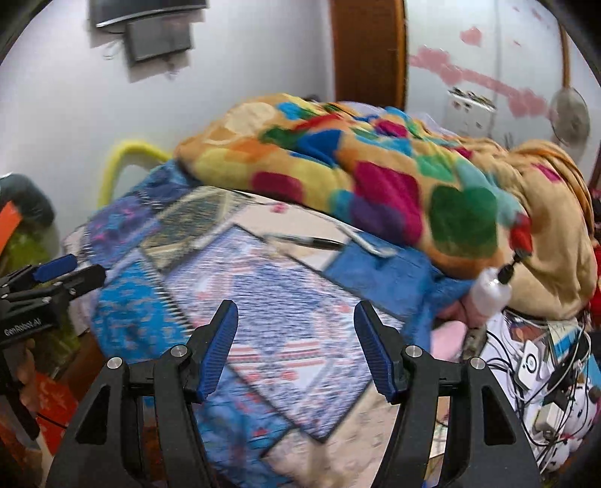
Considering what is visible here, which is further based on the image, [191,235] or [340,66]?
[340,66]

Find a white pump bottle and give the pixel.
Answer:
[492, 291]

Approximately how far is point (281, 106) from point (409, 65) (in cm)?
148.4

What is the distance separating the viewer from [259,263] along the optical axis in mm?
342

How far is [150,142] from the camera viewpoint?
105.5cm

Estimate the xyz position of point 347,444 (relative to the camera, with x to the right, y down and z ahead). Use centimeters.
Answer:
(5.4, 19.5, 16.5)

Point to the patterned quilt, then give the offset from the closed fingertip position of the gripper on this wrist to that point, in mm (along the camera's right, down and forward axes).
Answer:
(271, 293), offset (-31, 23, 175)

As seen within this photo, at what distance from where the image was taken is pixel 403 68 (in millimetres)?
1286

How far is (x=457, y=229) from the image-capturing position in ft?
1.066

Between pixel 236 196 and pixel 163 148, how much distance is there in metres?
1.062

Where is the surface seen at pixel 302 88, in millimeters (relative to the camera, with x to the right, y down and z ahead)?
(89, -1662, 1983)

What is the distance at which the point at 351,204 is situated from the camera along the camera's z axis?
42.1 centimetres

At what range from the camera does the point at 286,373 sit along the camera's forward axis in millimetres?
228

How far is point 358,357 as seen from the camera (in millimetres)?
231

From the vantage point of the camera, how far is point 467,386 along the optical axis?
0.166ft

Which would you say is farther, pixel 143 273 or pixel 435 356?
pixel 143 273

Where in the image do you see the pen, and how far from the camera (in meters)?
[304,241], 0.356 meters

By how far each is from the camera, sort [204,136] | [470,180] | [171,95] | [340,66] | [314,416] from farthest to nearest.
[340,66] → [171,95] → [204,136] → [470,180] → [314,416]

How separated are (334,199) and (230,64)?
154.7 cm

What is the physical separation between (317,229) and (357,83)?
260.9 cm
